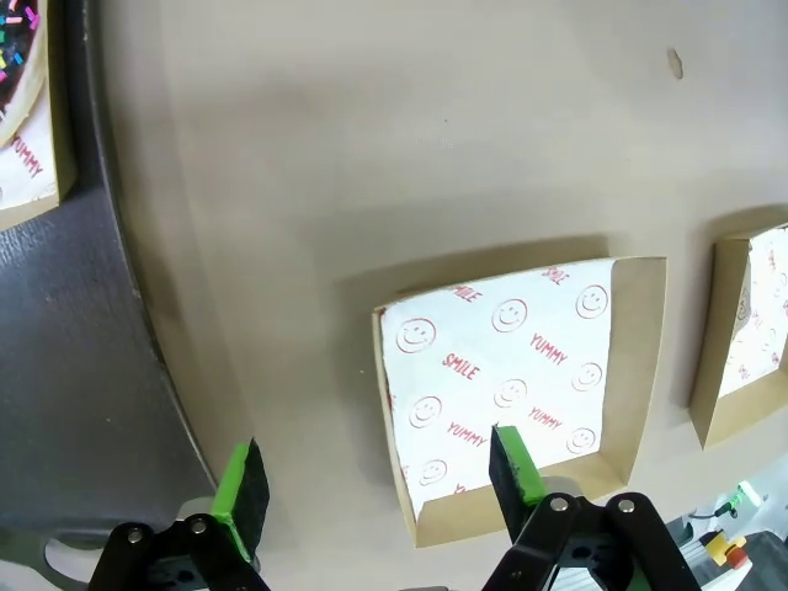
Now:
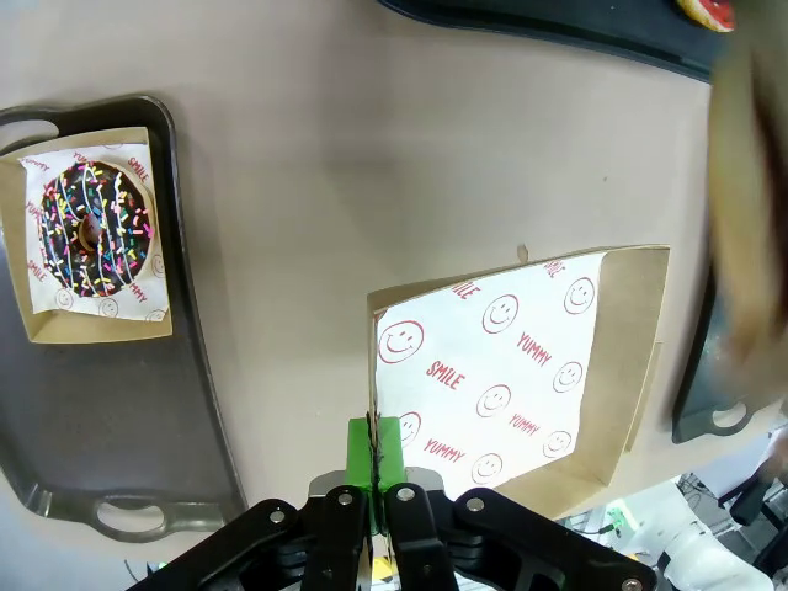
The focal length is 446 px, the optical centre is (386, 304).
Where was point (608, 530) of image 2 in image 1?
[724, 510]
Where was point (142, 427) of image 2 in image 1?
[67, 418]
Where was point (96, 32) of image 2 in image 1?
out of view
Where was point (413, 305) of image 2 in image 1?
moved
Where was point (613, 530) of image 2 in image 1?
[728, 510]
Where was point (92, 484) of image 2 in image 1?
[30, 512]
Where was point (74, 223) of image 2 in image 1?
out of view
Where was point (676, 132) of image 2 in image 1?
out of view
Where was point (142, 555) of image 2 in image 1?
out of view
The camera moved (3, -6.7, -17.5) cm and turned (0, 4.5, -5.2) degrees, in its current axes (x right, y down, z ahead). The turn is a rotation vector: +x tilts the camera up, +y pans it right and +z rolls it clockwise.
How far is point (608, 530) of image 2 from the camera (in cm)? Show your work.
Match in image 1: (724, 510)
Lens distortion: too large to triangulate
Depth by eye ≈ 73.4 cm
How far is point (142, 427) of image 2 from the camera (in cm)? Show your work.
Match in image 1: (67, 418)
Lens distortion: too large to triangulate
Depth by eye ≈ 35.2 cm
